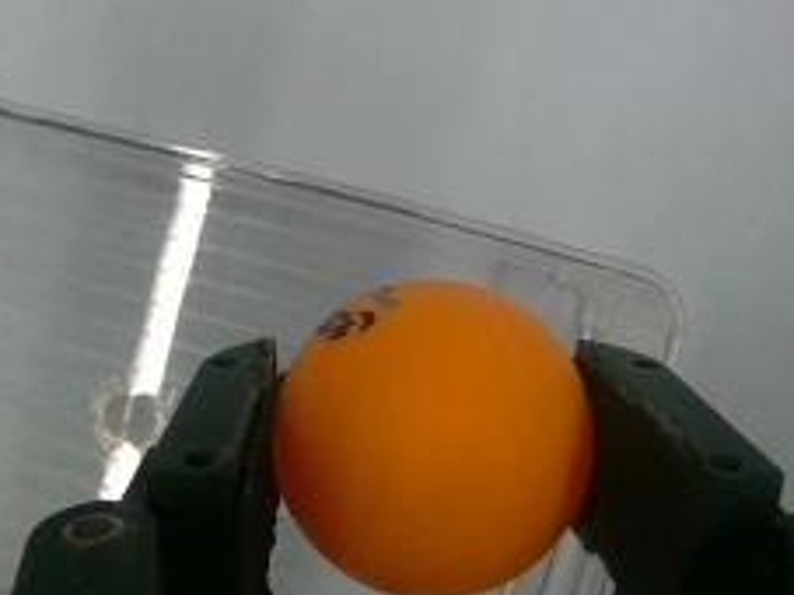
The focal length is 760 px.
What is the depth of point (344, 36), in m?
0.217
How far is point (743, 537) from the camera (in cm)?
6.3
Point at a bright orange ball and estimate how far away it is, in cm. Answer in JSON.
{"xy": [428, 414], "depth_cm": 7.4}
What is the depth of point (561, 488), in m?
0.078
